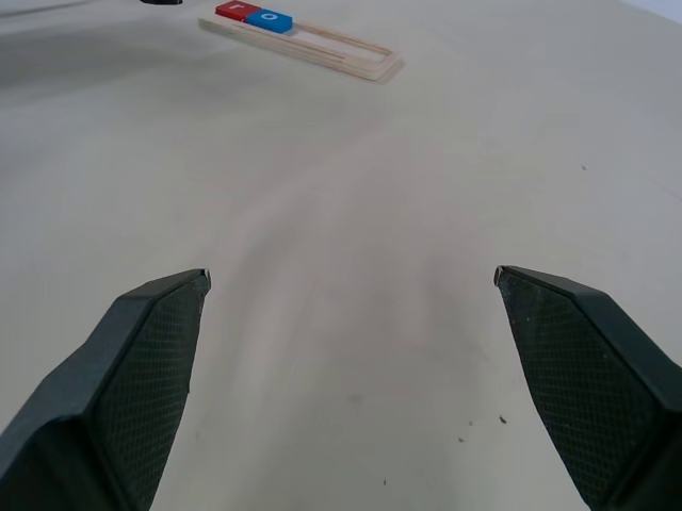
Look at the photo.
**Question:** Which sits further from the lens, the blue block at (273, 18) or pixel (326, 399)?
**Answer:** The blue block at (273, 18).

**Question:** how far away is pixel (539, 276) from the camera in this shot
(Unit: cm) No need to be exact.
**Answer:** Roughly 9 cm.

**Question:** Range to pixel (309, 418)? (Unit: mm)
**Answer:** Roughly 149 mm.

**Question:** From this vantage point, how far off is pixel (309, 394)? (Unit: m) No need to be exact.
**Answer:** Roughly 0.16 m.

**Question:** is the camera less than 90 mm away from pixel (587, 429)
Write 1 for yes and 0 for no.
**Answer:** 1

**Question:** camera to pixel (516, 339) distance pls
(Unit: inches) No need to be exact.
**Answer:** Roughly 4 in.

